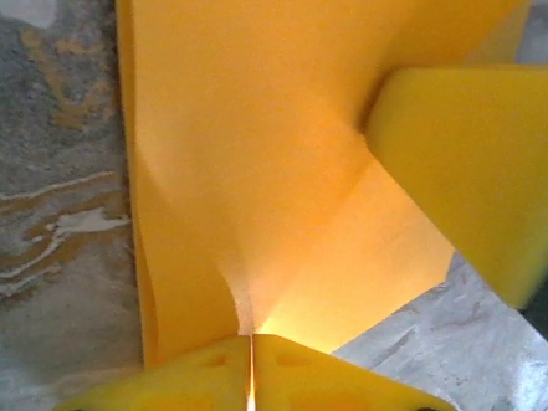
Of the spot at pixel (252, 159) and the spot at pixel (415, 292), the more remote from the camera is the spot at pixel (415, 292).
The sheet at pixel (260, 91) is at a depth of 7.2 cm.
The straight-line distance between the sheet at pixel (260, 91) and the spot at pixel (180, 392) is 4.5 cm.
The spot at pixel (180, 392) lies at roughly 7.1 cm from the camera.
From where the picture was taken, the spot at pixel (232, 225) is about 8.1 cm away.
